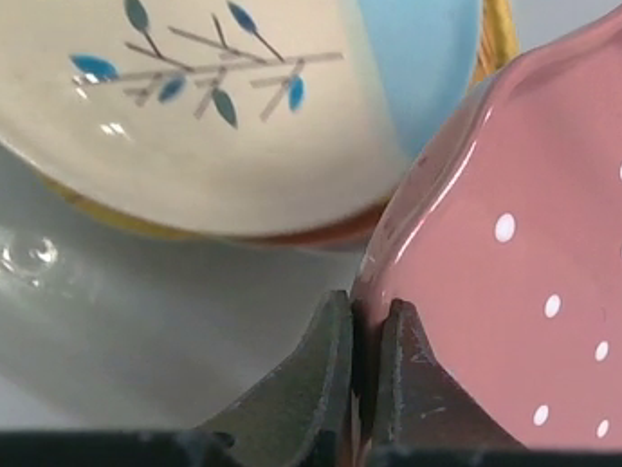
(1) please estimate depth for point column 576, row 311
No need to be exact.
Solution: 0.17 metres
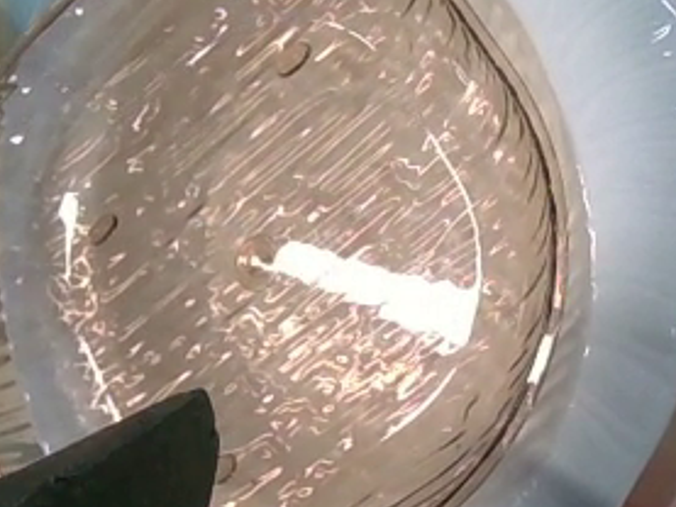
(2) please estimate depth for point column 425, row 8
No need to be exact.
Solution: 0.19 metres
